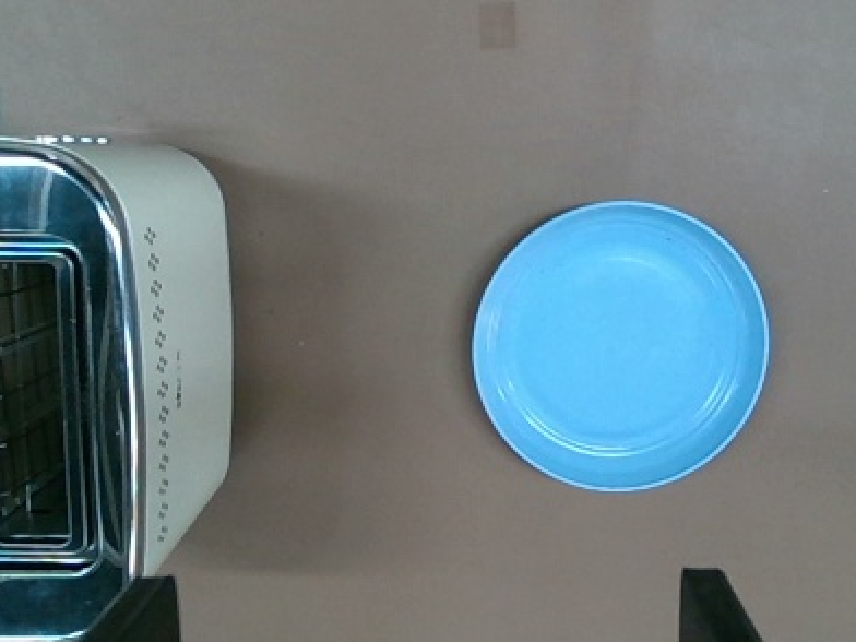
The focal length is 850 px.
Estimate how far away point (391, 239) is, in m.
0.571
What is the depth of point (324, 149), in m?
0.561
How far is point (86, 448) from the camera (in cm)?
40.8
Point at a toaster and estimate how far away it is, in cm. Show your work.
Location: (73, 252)
Edge pixels: (8, 138), (28, 640)
Span in the image = sqrt((28 - 8)^2 + (640 - 138)^2) = 502 px
Physical span ≈ 24.6 cm
Depth = focal length * physical span / span in the image = 850 * 24.6 / 502 = 41.7 cm
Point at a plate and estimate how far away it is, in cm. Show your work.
Location: (621, 333)
Edge pixels: (472, 346), (767, 346)
Span in the image = 767 - 472 = 295 px
Physical span ≈ 19.8 cm
Depth = focal length * physical span / span in the image = 850 * 19.8 / 295 = 57.1 cm
